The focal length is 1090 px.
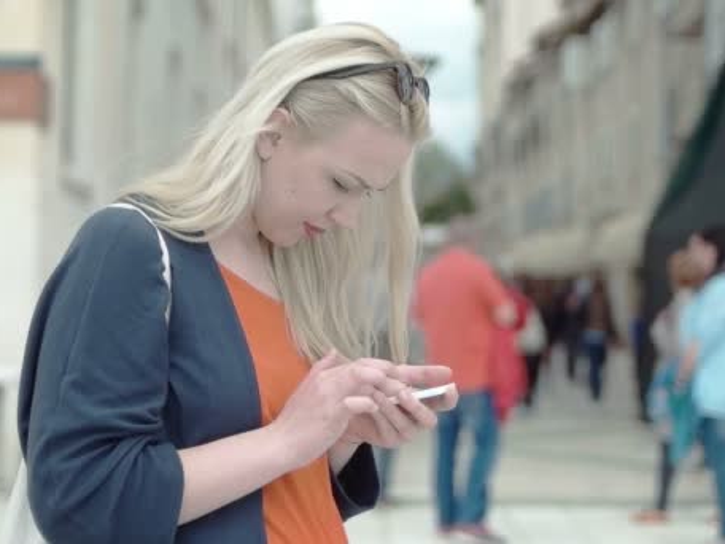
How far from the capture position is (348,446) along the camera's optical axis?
156 cm

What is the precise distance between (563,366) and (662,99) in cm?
556

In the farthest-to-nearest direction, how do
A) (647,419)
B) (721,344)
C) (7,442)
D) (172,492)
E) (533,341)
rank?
(533,341) > (647,419) > (7,442) > (721,344) > (172,492)

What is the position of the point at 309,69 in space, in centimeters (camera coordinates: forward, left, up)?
(135, 7, 25)

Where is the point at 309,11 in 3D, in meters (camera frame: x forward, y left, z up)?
(26.47, 1.30, 6.32)

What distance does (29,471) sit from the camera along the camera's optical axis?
121 centimetres

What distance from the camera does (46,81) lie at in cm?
683

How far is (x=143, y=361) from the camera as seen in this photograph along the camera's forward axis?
1182 mm

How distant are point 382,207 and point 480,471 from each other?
14.5 feet

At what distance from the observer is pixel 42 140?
6818 millimetres

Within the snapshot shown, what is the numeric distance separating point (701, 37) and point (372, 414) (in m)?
17.8

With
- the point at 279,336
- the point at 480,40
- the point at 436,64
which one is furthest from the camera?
the point at 480,40

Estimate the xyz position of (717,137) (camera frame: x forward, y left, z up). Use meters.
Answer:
(9.14, -3.00, 1.13)

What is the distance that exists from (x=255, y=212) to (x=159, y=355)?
0.30 metres

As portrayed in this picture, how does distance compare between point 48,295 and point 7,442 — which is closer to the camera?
point 48,295

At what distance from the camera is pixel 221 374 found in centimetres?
125

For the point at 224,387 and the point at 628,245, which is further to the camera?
the point at 628,245

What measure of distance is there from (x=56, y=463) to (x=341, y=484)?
1.79 feet

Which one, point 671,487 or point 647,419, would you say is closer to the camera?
point 671,487

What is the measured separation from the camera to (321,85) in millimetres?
1353

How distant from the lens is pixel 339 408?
126cm

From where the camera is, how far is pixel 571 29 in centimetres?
2938

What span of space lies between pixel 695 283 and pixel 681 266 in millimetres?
358
